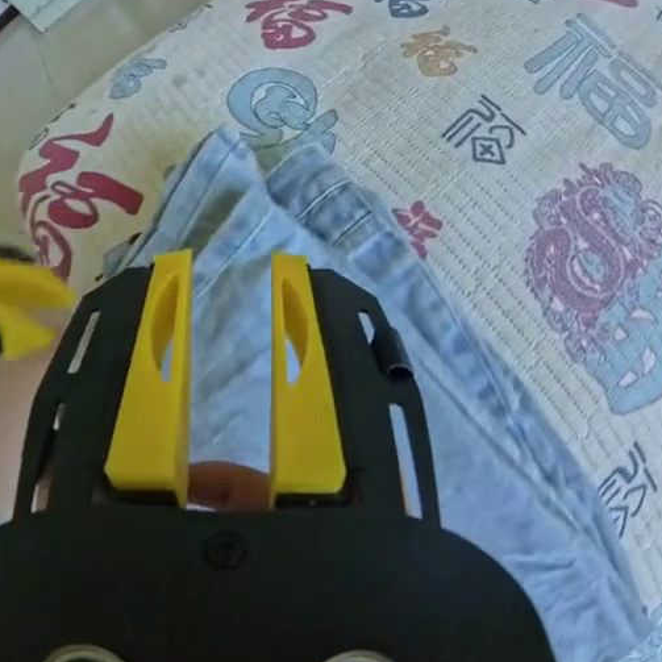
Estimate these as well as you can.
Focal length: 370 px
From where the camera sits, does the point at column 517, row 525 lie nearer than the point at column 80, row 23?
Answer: Yes.
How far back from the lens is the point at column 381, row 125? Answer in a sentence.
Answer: The point at column 381, row 125 is at a depth of 36.4 cm.
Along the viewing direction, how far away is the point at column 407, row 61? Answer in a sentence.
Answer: The point at column 407, row 61 appears at a camera distance of 36.9 cm.
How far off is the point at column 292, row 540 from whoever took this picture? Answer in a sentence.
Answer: The distance between the camera and the point at column 292, row 540 comes out to 5.3 cm.
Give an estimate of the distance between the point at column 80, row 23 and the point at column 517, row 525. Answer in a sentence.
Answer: Measured point to point, the point at column 80, row 23 and the point at column 517, row 525 are 256.4 cm apart.
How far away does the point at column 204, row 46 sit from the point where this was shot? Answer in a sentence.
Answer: The camera sees the point at column 204, row 46 at a depth of 39.4 cm.
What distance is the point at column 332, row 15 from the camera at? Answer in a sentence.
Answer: Along the camera's viewing axis, the point at column 332, row 15 is 39.1 cm out.
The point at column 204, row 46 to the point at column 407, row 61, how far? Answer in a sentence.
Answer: The actual distance between the point at column 204, row 46 and the point at column 407, row 61 is close to 28.0 cm.
